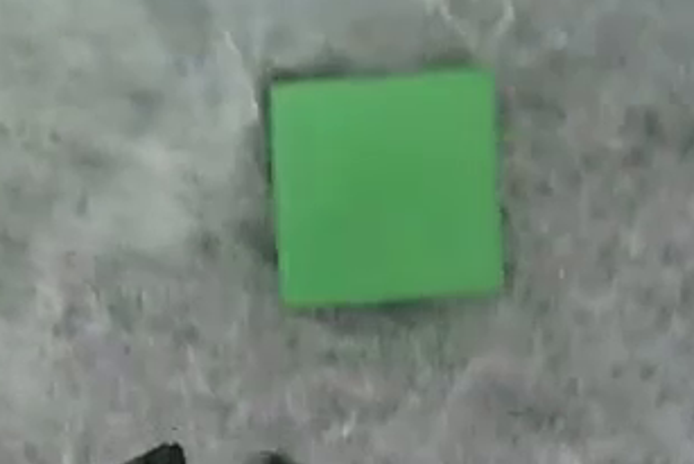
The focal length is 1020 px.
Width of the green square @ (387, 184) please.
1.4 inches
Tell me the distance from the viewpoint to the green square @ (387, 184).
6.4 inches
